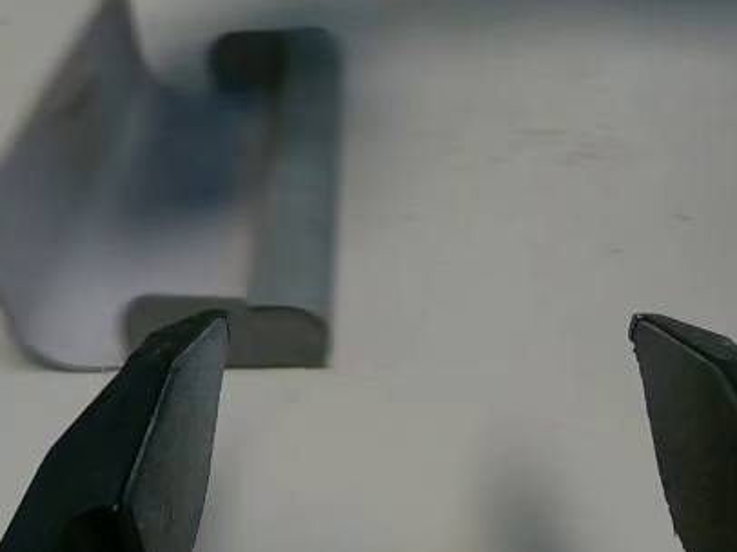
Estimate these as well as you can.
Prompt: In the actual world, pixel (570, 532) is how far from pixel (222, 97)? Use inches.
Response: roughly 8.4 in

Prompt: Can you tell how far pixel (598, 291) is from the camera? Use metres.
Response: roughly 0.210 m

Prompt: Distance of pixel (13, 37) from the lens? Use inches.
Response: roughly 13.4 in

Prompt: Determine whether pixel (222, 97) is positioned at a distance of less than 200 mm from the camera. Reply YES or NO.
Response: NO

